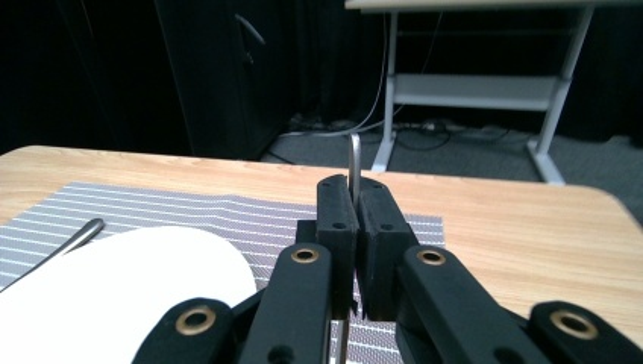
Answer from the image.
Input: distance camera the surface at column 141, row 99
A. 4 ft
B. 10 ft
Output: A. 4 ft
Input: Which one is closer to the lens, the surface at column 114, row 346 or the surface at column 625, row 197, in this image?
A. the surface at column 625, row 197
B. the surface at column 114, row 346
Output: B. the surface at column 114, row 346
Input: The surface at column 301, row 23 or the surface at column 543, row 35: which one is farther away from the camera?
A. the surface at column 543, row 35
B. the surface at column 301, row 23
Output: B. the surface at column 301, row 23
Input: what is distance of the surface at column 640, row 161 to the camera
A. 3 ft
B. 5 ft
C. 9 ft
Output: B. 5 ft
Input: what depth is the surface at column 31, row 137 at
A. 2 ft
B. 4 ft
Output: B. 4 ft
Input: Quick check: how far is the surface at column 301, row 23 from the surface at column 114, row 346?
A. 13 ft
B. 6 ft
Output: B. 6 ft
